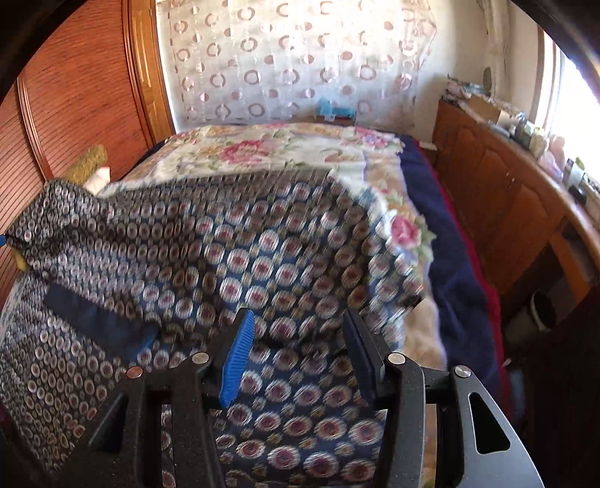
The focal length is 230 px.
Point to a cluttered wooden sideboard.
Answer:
(506,180)

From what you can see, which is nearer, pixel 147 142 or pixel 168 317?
pixel 168 317

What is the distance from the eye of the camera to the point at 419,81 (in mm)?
1194

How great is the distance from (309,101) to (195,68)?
102.1cm

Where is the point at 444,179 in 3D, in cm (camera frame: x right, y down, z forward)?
(109.8, -57.9, 143.3)

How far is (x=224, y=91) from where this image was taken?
4.926ft

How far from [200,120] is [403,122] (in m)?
1.747

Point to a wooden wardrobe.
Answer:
(79, 94)

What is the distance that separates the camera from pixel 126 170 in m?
0.934

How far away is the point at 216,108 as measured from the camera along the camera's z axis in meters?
1.630

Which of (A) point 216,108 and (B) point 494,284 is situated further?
(A) point 216,108

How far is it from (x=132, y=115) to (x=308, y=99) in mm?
1279

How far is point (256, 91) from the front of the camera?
59.21 inches

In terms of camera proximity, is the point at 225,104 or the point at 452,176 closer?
the point at 452,176

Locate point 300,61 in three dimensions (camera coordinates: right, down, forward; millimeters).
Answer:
(18, -1449, 1287)

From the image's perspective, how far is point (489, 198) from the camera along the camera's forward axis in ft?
2.988

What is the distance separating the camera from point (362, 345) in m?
0.085

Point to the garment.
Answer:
(225, 255)

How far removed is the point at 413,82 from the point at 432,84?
16.7cm

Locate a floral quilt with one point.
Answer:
(281, 150)

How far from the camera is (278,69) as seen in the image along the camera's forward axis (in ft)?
4.423
